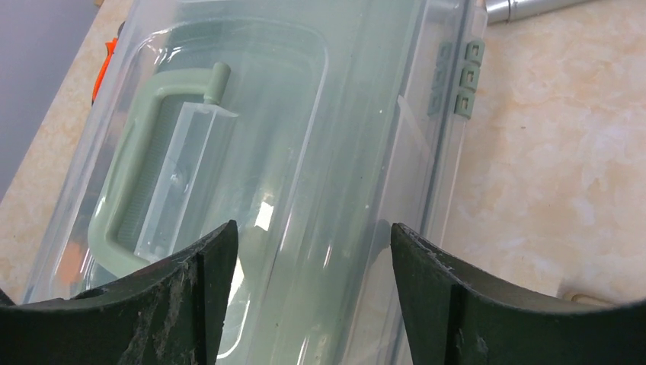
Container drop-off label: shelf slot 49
What's the depth to the spot at pixel (551, 175)? Reply in plain English. Roughly 11.4 inches from the viewpoint.
Report the depth value at the spot at pixel (215, 192). Reply in plain English. About 6.1 inches.
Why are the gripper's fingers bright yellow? They're black, not yellow.
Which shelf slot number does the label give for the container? The label gives shelf slot 49.
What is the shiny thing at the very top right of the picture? A silver metallic cylinder
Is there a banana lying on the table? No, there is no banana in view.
Which would the camera see as farther away: the lid at (305, 137) or the spot at pixel (65, 263)? Reply in plain English. That's the spot at pixel (65, 263).
